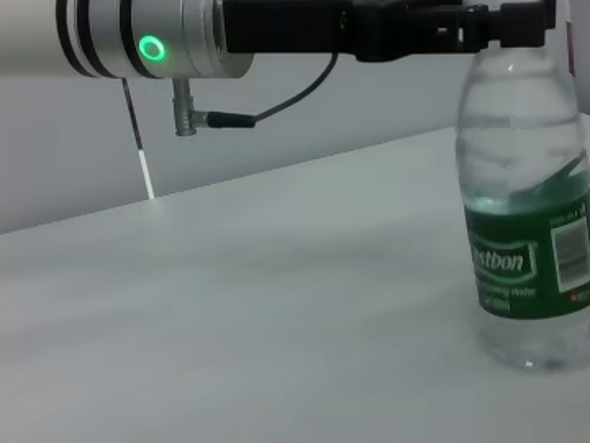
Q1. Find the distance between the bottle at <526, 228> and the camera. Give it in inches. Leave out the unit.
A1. 17.3

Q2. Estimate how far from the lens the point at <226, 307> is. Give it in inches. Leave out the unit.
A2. 23.9

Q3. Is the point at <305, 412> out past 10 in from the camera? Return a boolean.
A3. true

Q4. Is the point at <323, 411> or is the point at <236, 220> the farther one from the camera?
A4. point at <236, 220>

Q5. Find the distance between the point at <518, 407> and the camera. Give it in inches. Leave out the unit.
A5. 17.6

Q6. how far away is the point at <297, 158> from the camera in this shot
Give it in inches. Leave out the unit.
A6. 35.2

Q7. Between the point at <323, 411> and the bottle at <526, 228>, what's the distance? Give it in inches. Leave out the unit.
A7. 5.1

